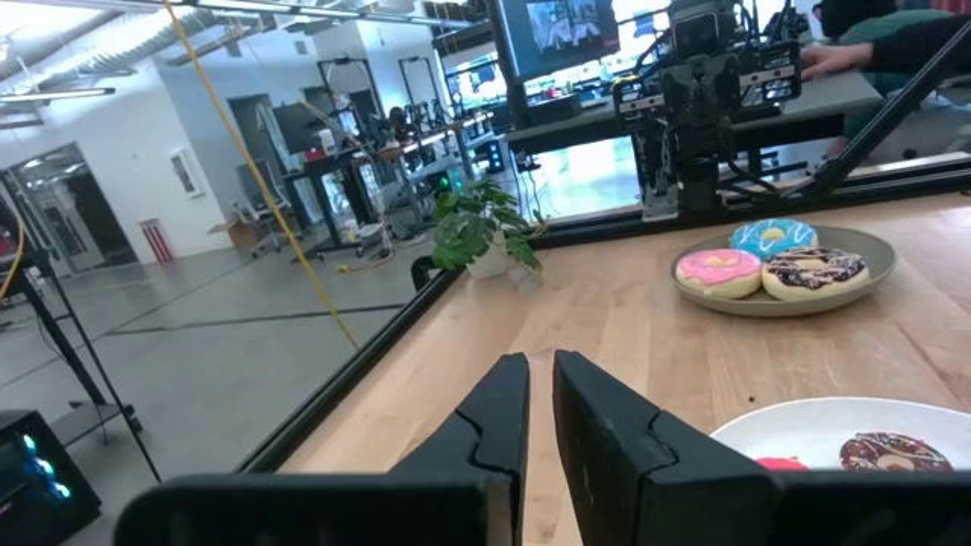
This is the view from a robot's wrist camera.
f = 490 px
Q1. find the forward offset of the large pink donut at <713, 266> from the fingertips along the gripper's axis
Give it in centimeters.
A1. 37.3 cm or so.

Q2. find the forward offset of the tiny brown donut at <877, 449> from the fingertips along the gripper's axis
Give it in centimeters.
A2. 12.3 cm or so.

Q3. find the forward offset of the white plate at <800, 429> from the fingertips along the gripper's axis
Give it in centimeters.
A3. 15.3 cm or so.

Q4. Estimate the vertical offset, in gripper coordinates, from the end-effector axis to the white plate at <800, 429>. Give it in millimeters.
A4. The up/down move of the end effector in its own frame that lines it up with the white plate at <800, 429> is 134 mm down.

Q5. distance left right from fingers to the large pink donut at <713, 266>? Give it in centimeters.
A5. Looks like 21.5 cm right.

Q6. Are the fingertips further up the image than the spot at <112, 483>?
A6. Yes.

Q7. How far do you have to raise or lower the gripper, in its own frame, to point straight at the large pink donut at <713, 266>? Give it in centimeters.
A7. Move 10.2 cm down.

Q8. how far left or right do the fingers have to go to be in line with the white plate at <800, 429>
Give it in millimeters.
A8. I'd say 180 mm right.

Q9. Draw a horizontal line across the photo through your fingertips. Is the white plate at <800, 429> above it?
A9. No.

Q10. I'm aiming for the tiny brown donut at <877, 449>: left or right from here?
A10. Right!

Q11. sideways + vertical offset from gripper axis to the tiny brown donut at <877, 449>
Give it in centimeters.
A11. Move the gripper 20.3 cm right and 12.5 cm down.

